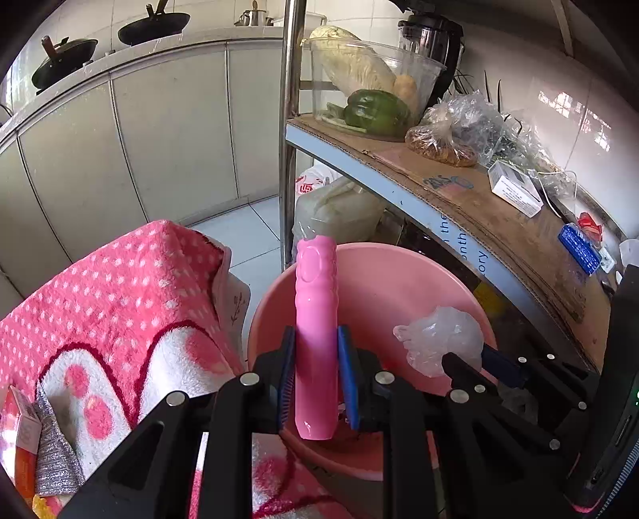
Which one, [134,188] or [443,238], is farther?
[134,188]

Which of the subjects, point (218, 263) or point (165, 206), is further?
point (165, 206)

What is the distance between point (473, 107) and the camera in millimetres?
270

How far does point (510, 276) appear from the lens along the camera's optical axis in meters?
0.188

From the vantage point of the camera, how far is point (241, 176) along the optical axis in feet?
3.043

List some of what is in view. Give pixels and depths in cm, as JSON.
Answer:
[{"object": "pink plastic tube", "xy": [316, 319], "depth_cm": 12.0}, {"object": "pink dotted towel", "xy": [120, 304], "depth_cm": 14.7}]

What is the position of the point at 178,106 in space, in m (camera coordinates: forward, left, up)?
(0.575, 0.456, 0.540)

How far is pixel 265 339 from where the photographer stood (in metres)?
0.193

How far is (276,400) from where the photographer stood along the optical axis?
0.073 metres

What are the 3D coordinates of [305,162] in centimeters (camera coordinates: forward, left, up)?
(106.4, 5.6, 50.7)

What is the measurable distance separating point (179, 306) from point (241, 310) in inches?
7.10

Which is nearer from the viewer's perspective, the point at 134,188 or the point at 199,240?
the point at 199,240

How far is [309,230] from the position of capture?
493 millimetres

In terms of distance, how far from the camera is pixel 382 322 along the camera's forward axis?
0.328m

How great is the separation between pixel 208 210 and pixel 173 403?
101.0 centimetres

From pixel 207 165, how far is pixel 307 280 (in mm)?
882

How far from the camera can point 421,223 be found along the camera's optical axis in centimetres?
27.3

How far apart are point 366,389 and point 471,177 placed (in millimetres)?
325
